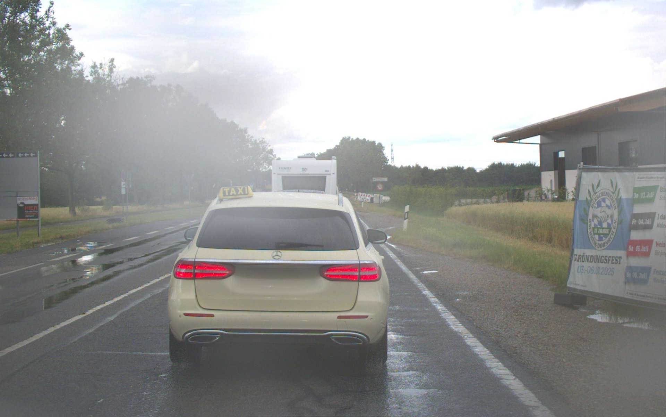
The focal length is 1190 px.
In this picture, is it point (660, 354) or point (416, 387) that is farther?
point (660, 354)

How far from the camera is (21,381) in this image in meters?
9.34

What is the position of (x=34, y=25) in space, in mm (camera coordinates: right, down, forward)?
(-14765, -8864, 59276)

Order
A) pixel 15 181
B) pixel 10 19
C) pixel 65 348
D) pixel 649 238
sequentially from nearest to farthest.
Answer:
pixel 65 348, pixel 649 238, pixel 15 181, pixel 10 19

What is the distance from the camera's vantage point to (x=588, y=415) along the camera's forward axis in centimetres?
844

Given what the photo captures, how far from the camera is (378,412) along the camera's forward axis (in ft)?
27.1

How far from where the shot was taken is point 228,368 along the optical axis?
8.91m

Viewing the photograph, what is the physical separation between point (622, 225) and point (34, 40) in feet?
159

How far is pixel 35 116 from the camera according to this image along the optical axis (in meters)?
56.2

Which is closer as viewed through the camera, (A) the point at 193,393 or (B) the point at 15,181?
(A) the point at 193,393

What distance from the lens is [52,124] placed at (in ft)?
186

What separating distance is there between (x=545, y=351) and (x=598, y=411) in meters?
3.05

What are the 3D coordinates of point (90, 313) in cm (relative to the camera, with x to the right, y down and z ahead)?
(-290, 131, 1434)

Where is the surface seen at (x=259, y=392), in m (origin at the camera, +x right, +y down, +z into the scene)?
(-0.53, 1.39, 8.84)

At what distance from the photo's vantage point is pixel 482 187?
233 feet

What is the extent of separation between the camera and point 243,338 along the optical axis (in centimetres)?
893

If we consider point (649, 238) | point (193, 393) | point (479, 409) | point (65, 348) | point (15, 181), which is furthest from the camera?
point (15, 181)

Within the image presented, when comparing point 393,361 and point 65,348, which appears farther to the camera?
point 65,348

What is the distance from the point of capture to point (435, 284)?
1881 cm

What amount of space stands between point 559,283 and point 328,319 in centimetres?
1249

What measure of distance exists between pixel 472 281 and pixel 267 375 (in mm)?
11811

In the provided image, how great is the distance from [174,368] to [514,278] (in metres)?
13.2

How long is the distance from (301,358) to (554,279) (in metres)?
13.2
